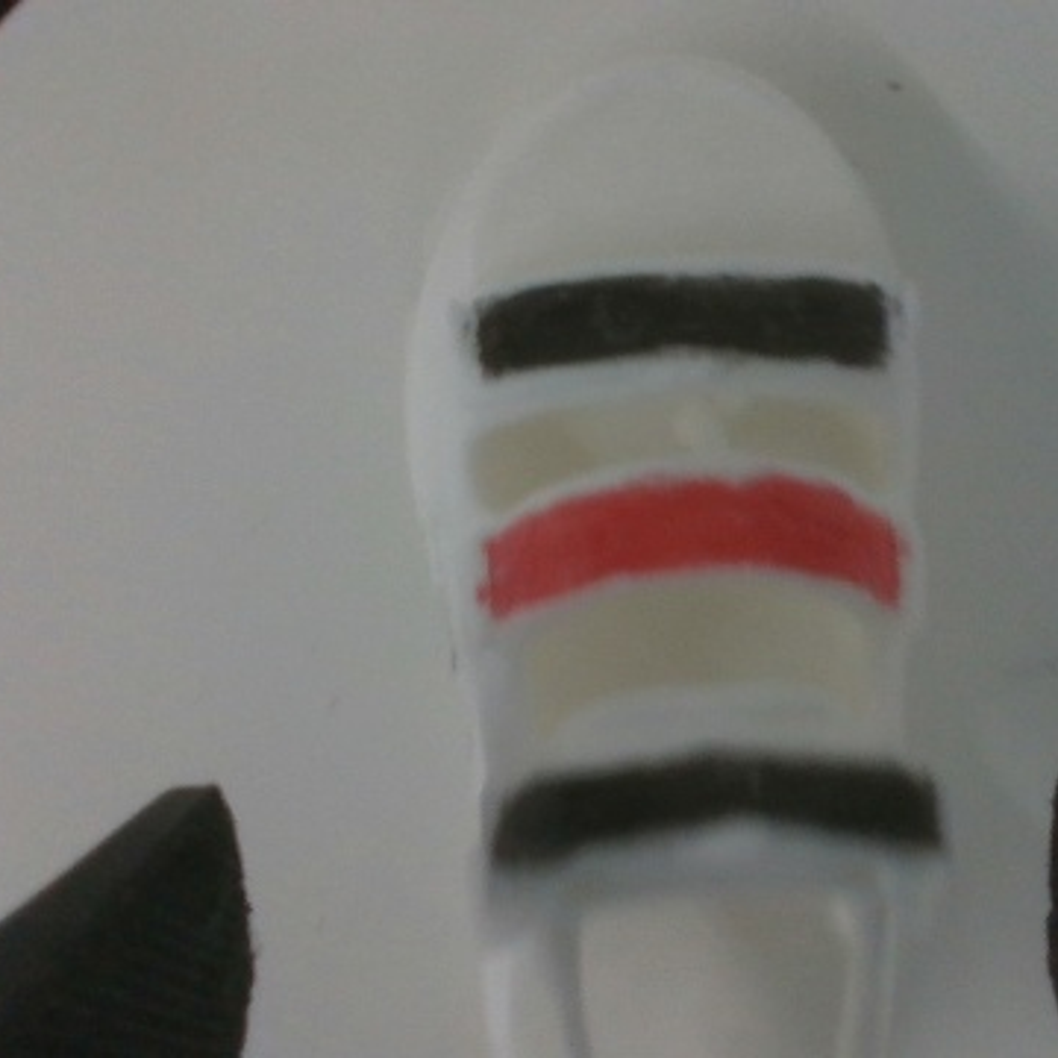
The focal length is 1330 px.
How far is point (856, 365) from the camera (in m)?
0.139
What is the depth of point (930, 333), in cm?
15.3
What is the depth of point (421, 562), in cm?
15.0
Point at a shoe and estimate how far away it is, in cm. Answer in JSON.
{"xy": [686, 559], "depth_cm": 12.7}
